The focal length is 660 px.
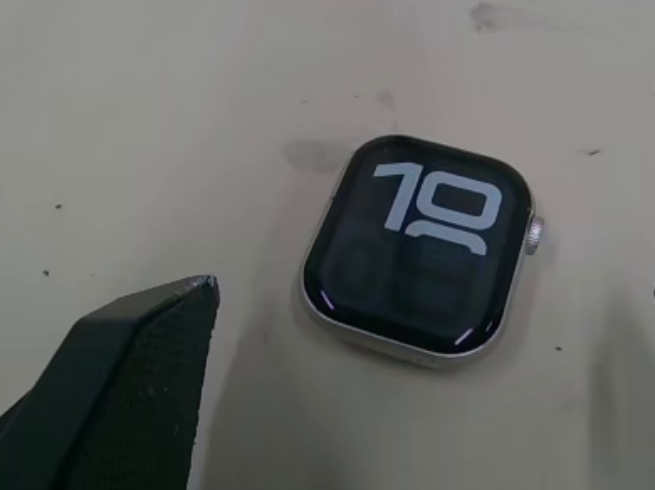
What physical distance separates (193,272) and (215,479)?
0.038 meters

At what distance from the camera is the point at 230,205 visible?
0.133m

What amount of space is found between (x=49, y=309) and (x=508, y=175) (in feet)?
0.288

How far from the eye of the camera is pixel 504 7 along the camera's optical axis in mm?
157

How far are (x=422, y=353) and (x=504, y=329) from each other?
0.62 inches

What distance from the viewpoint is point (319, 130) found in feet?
0.464

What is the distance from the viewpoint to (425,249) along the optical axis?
0.381 feet

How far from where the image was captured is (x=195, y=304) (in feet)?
0.319

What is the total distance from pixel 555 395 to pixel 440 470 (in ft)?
0.078

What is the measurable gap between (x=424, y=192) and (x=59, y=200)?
7.3 centimetres

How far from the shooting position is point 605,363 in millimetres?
114

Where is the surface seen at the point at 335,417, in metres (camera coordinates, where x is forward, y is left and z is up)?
(0.112, -0.001, -0.029)

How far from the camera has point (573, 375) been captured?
113 mm

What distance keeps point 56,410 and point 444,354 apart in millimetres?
64

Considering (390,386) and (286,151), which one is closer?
(390,386)

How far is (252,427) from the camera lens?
111mm

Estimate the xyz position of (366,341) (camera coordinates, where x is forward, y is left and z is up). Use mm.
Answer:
(115, -7, -17)

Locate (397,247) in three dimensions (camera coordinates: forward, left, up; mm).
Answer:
(116, -12, 0)

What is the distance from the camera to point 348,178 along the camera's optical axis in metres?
0.124

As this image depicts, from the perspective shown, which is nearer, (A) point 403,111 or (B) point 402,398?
(B) point 402,398

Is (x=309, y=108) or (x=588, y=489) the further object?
(x=309, y=108)
